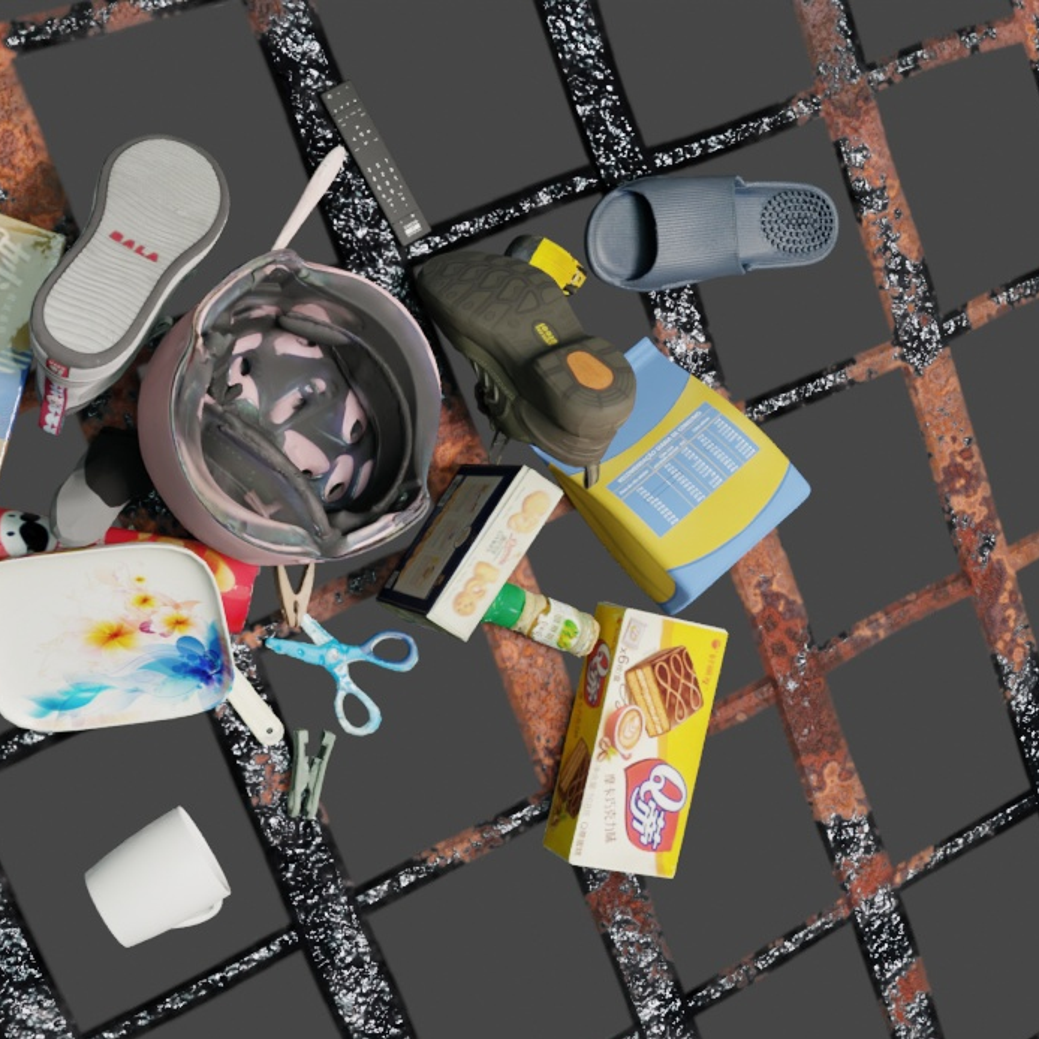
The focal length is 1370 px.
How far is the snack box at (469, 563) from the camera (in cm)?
112.2
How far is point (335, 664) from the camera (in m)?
1.157
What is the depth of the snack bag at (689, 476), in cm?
121.8
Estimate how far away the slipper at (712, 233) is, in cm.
122.7
